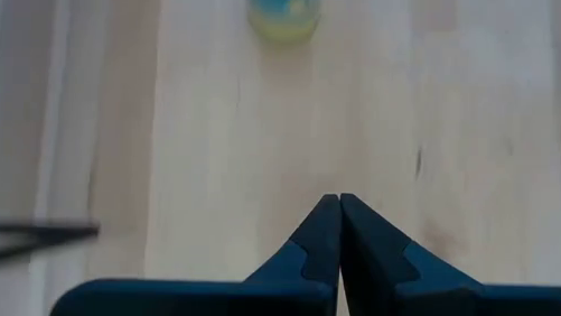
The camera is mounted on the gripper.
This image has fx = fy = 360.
The surface at [46, 173] is at a depth of 323 mm.
The camera sees the surface at [560, 5] at a depth of 336 mm.
Along the camera's viewing axis, the surface at [365, 241] is 74 mm out.
Along the camera's viewing axis, the surface at [87, 146] is 325 mm out.
